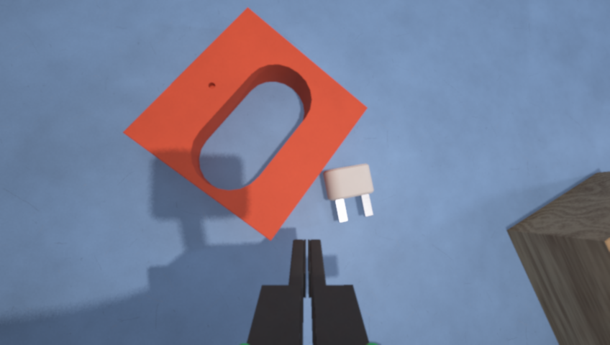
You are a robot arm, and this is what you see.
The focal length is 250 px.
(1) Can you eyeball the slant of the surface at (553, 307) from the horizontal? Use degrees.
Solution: About 90 deg
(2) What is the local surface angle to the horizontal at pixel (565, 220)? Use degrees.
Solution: About 90 deg
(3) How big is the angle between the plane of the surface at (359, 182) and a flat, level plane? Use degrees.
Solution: About 0 deg
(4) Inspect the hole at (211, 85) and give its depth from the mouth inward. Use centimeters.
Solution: About 0.5 cm
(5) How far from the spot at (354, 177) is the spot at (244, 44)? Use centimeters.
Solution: About 12.5 cm
